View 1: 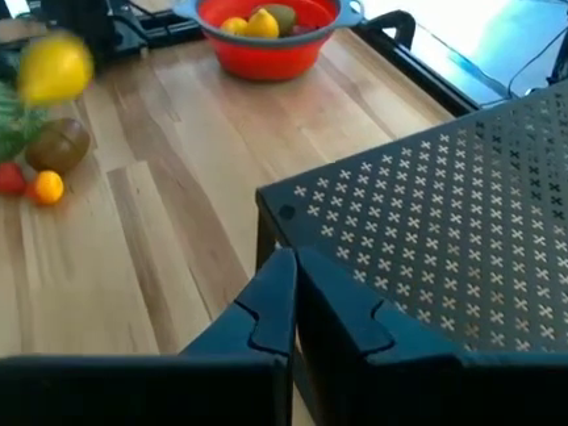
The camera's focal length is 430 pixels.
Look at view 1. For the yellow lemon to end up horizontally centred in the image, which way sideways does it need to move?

right

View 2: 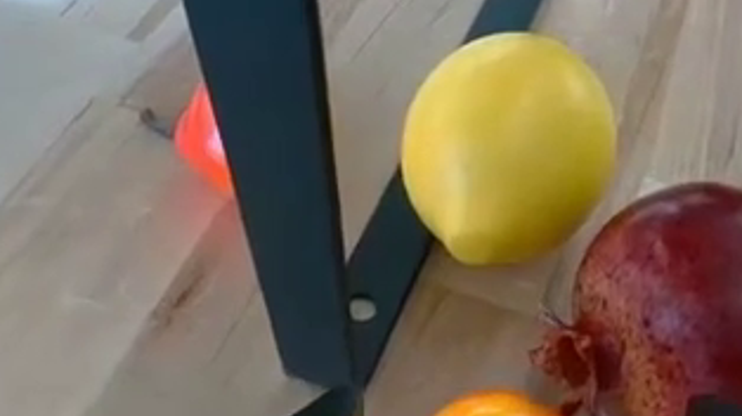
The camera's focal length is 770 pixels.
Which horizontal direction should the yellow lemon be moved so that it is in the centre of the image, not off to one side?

left

